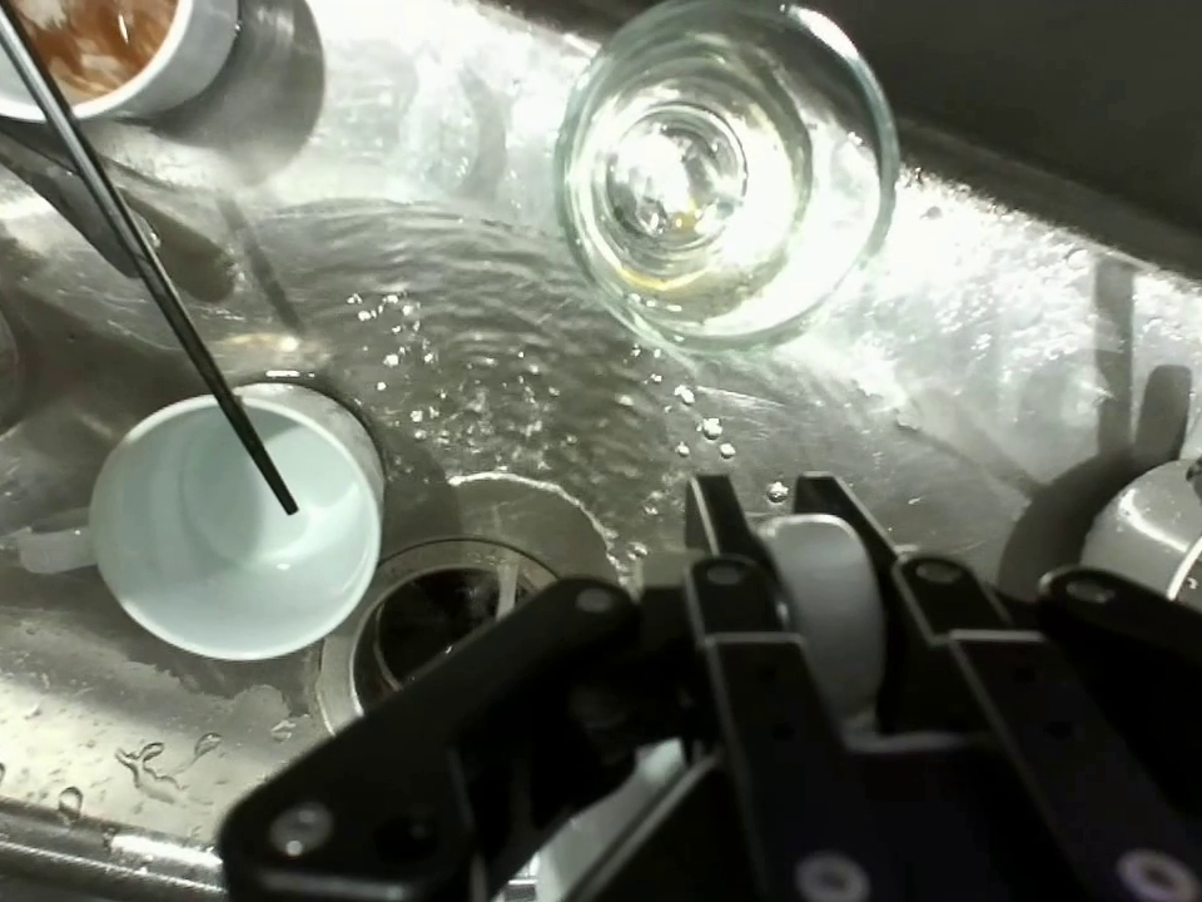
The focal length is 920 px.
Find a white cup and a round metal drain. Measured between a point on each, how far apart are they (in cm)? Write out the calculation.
White cup: pixel (239, 578), depth ≈ 33.6 cm
Round metal drain: pixel (451, 584), depth ≈ 38.0 cm
Offset in the image plane ≈ 7.0 cm
Depth offset = 38.0 − 33.6 = 4.4 cm
Distance = √(offset in the image plane² + depth offset²) = √(7.0² + 4.4²) = 8.3 cm
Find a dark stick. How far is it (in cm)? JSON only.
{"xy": [195, 352], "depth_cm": 27.0}
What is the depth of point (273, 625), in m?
0.309
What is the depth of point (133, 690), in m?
0.365
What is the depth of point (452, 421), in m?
0.360
